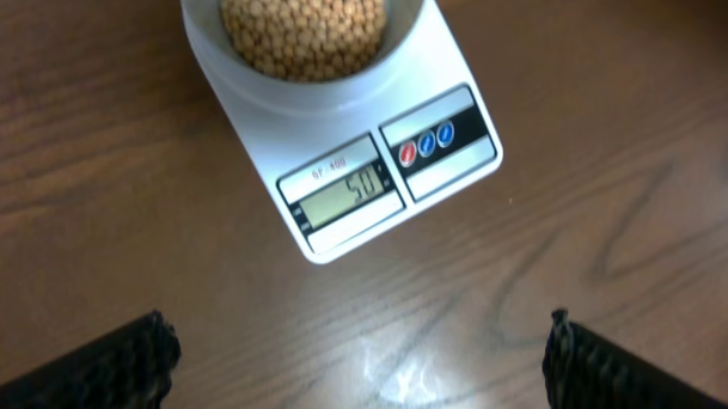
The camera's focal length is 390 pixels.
> For this image, determine the depth of the surface at column 528, row 333. [mm]
284 mm
> Range to the surface at column 153, row 109? [mm]
248 mm
> I'm trying to figure out how much farther back the surface at column 564, row 183 is than the surface at column 50, row 182. Any idea? [mm]
48 mm
> How far is the surface at column 163, row 34 from where the picture was taken? [mm]
249 mm
> In three-dimensional space, how far apart are the surface at column 528, row 333 and the surface at column 564, row 183? [mm]
114 mm
> In this picture, how far from the camera is the surface at column 139, row 52? [mm]
247 mm
